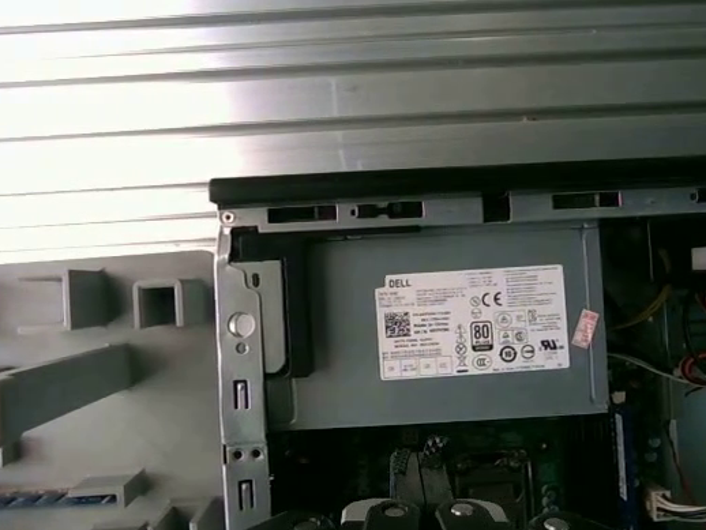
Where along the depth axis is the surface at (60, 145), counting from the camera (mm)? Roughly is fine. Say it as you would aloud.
Three hundred ninety-one millimetres
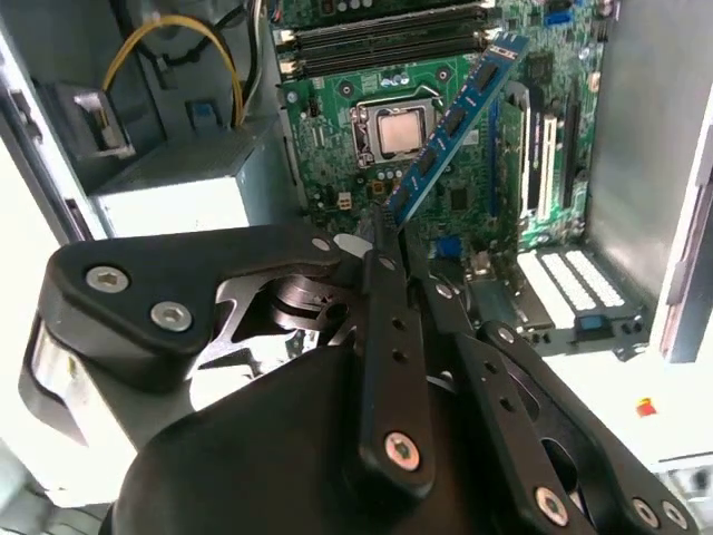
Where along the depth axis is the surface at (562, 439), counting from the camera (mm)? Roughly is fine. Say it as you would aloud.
Ninety-six millimetres
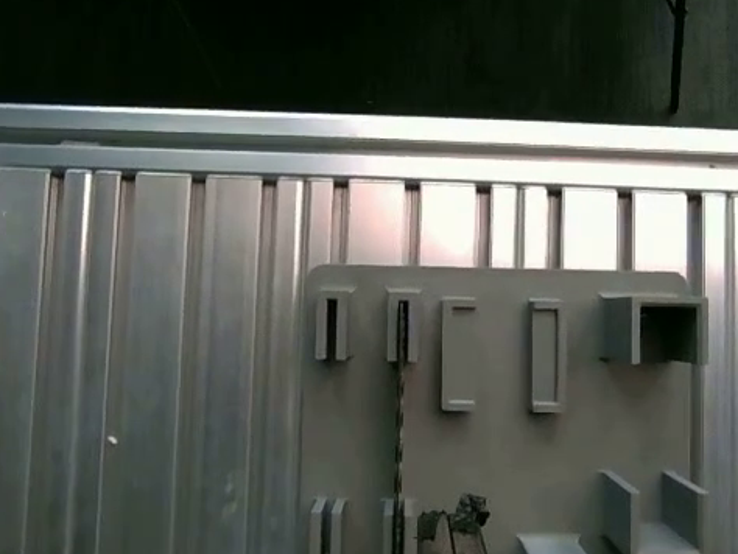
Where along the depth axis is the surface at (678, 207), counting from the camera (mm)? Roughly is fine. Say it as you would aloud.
Three hundred thirty-four millimetres
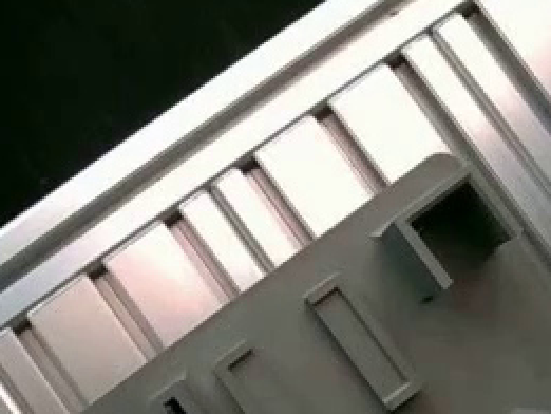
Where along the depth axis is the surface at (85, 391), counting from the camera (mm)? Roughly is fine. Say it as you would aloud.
Three hundred forty-eight millimetres
